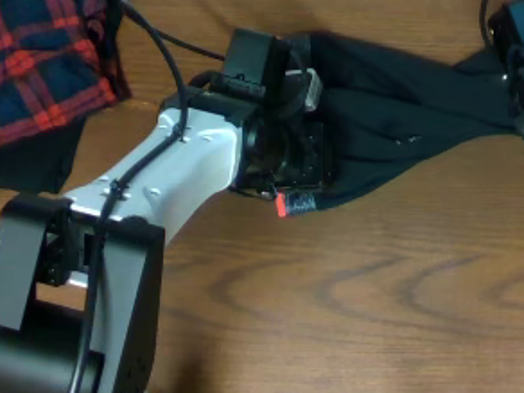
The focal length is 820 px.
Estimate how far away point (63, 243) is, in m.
0.499
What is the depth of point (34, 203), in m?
0.479
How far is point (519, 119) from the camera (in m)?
0.870
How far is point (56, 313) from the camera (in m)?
0.487
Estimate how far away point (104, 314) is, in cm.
46.2
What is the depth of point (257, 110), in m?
0.677
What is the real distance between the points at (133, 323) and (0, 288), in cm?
7.9
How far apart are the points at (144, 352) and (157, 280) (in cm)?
4.7
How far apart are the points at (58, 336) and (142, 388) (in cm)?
6.9
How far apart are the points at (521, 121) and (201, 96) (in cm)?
35.9
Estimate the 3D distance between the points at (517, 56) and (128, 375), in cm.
46.2
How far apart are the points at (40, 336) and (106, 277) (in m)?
0.055
